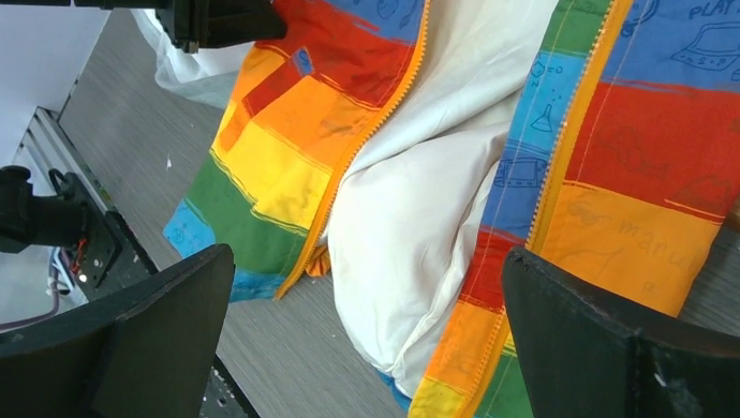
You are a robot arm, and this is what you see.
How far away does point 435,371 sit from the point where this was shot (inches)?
11.8 inches
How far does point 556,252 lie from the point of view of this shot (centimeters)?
25.2 centimeters
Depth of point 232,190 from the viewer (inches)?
16.2 inches
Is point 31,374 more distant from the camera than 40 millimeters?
yes
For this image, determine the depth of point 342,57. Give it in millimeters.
364 millimeters
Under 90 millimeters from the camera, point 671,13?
no
